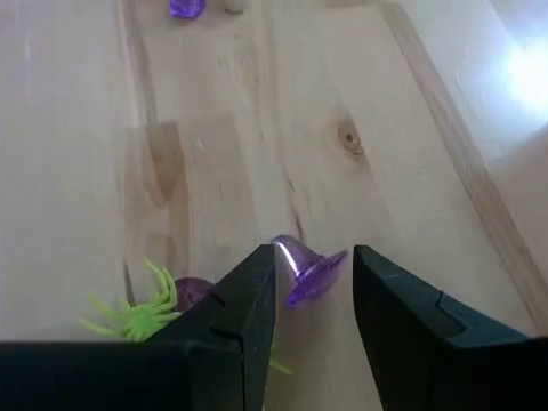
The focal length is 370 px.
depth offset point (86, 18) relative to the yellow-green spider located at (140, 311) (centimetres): 5
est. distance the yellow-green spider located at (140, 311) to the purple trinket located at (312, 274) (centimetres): 5
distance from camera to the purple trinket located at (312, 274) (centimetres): 11
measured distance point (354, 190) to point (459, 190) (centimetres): 4
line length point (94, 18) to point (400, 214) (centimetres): 15
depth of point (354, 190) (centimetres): 13
